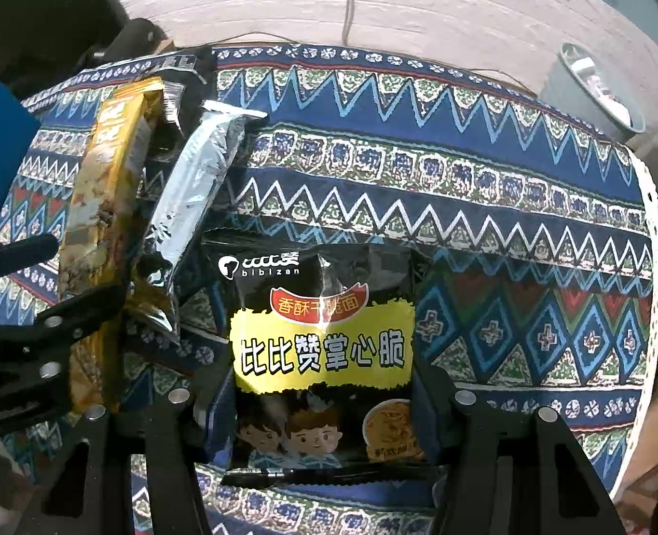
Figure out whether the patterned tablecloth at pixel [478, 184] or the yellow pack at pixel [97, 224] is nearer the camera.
the yellow pack
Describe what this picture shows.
Black gripper jaws reach in around a black snack packet with a yellow label, with a golden packet and a silver one to its left, all on a blue patterned cloth.
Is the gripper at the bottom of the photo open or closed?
Its jaws are open, with one on each side of a packet.
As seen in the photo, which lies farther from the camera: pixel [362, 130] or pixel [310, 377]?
pixel [362, 130]
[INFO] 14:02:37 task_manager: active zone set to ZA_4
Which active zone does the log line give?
The active zone is ZA_4.
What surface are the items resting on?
They are on a surface covered with a blue patterned cloth.
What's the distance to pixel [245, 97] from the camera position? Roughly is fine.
17 cm
